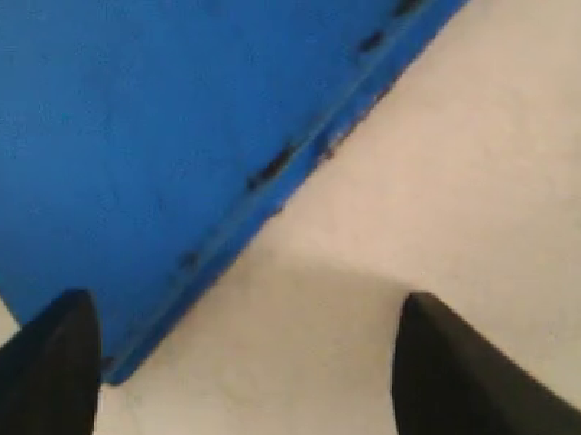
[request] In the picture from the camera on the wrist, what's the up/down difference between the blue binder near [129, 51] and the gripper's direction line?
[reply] Up: 0.042 m
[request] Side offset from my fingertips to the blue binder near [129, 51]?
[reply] Left: 0.024 m
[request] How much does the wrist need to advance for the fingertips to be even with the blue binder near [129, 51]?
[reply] 0.035 m
